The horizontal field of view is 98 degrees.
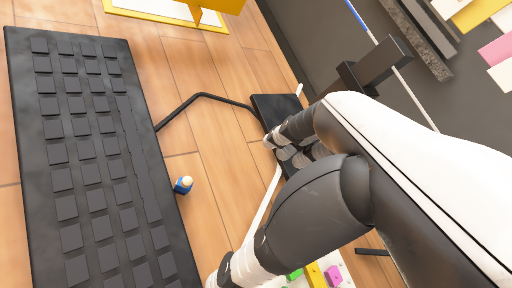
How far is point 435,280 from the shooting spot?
0.064 metres

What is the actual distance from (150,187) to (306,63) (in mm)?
2008

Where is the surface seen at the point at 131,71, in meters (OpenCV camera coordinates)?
(-0.258, -0.150, 0.463)

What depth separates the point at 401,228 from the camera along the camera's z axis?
0.073 meters

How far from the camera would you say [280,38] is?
2240 millimetres

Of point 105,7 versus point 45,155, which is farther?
point 105,7

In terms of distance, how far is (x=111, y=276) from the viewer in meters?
0.306

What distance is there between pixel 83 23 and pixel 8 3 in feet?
0.371

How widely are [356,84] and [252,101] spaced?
272 mm

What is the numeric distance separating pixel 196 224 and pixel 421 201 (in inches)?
15.86

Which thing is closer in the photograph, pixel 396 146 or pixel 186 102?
pixel 396 146

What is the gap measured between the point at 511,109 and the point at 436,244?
167.2cm

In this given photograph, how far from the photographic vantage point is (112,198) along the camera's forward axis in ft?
1.139

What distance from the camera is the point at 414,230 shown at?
6.9cm

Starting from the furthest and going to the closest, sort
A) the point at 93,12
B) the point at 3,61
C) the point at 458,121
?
the point at 458,121 > the point at 93,12 > the point at 3,61

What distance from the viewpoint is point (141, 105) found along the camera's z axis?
0.440 metres

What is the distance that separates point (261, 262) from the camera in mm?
129

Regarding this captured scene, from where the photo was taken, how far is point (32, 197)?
302 mm

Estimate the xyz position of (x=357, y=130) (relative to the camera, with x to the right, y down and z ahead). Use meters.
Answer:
(0.049, -0.007, 0.109)

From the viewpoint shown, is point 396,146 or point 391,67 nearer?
point 396,146

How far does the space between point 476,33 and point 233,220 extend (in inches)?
64.00

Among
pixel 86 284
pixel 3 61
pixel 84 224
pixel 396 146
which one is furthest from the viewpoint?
pixel 3 61

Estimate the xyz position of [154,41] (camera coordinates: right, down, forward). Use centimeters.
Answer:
(-25.4, -25.7, 55.9)
